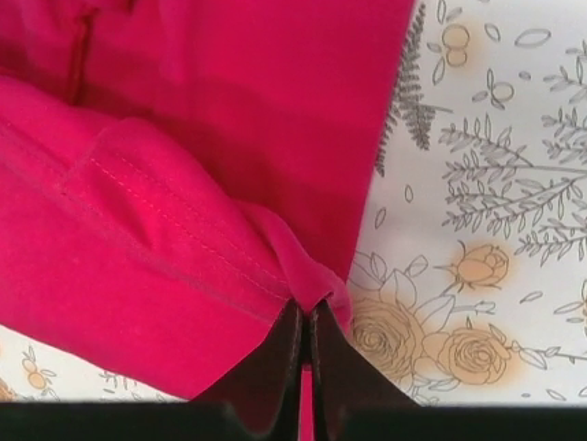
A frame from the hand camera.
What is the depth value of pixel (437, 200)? 7.9 inches
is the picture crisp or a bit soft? it's a bit soft, especially around the dark gripper at the bottom.
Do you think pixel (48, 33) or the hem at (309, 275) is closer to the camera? the hem at (309, 275)
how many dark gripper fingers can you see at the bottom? there are two gripper fingers.
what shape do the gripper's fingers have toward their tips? they taper to narrow tips.
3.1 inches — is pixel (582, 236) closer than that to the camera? no
